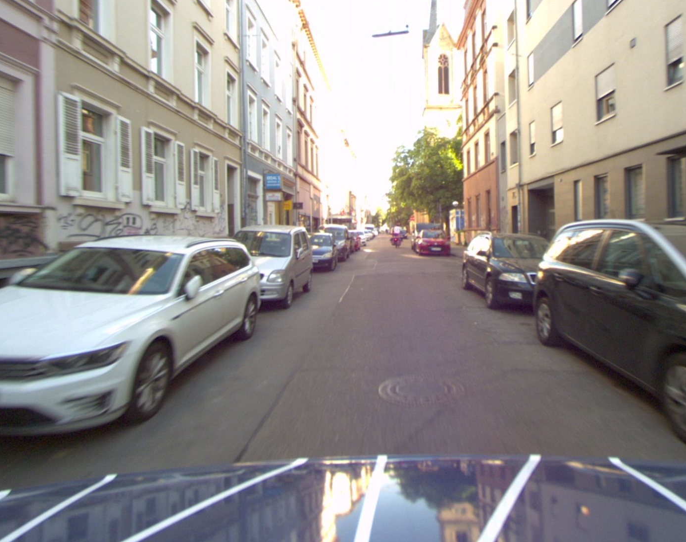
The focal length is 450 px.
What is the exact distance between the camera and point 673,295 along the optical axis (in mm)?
3313

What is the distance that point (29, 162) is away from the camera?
7.65 metres

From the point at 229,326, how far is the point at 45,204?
4.51 m

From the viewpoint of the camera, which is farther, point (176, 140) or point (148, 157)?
point (176, 140)

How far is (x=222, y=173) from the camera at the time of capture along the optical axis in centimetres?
1600

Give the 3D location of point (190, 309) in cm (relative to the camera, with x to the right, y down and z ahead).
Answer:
(-148, 36, 469)

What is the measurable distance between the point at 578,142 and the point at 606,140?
1841mm

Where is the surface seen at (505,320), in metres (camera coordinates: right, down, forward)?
(3.00, 0.89, 8.10)

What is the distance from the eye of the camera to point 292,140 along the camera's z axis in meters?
27.3

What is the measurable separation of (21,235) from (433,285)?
30.5 feet

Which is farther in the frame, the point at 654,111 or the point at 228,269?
the point at 654,111

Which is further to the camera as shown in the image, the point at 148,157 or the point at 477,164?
the point at 477,164

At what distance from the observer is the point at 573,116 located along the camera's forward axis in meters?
13.6

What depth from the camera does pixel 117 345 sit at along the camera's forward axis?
12.7 feet

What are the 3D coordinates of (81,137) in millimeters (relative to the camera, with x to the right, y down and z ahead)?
(-5162, -2702, 9331)

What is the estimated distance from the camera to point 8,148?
293 inches

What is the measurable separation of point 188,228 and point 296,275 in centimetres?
512

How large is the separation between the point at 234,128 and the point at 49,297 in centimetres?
1372

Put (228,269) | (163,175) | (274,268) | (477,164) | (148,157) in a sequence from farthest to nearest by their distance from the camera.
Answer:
(477,164) > (163,175) > (148,157) > (274,268) > (228,269)

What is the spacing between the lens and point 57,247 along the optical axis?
834cm

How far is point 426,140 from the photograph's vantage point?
4580cm

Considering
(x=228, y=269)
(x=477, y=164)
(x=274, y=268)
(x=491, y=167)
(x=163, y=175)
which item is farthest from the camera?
(x=477, y=164)

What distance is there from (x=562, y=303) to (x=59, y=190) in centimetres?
827
